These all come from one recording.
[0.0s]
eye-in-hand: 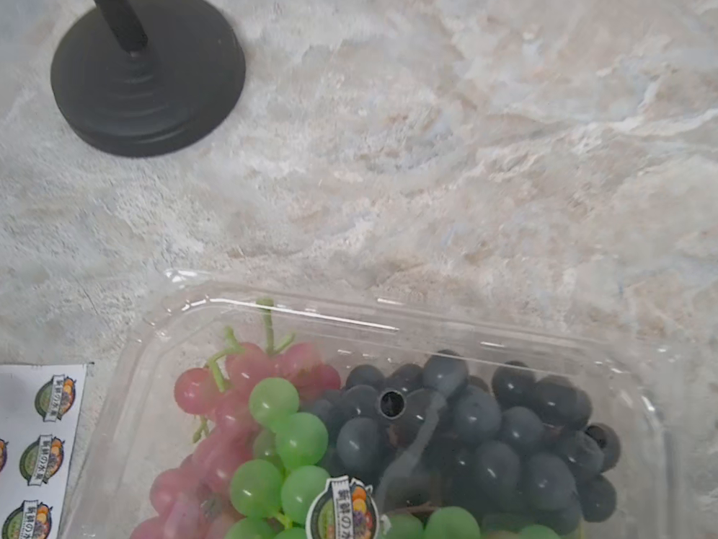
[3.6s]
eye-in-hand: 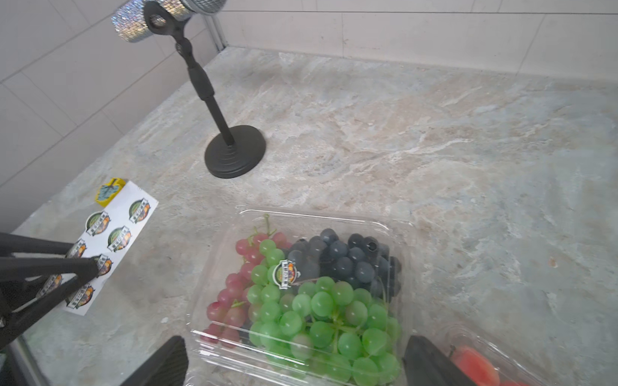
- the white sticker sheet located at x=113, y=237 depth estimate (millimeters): 215
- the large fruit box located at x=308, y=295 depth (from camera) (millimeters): 220
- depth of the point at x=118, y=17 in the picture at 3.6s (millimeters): 331
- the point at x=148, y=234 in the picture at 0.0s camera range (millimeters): 296
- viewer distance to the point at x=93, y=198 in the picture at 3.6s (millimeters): 464
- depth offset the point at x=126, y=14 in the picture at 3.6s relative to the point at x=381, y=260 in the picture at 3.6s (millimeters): 70
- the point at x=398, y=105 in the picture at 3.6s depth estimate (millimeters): 458
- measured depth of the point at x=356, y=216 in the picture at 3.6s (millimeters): 345
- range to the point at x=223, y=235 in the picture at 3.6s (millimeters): 365
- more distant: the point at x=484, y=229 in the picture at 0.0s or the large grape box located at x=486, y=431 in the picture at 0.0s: point at x=484, y=229 in the picture at 0.0s
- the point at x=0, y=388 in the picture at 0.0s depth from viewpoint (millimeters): 265
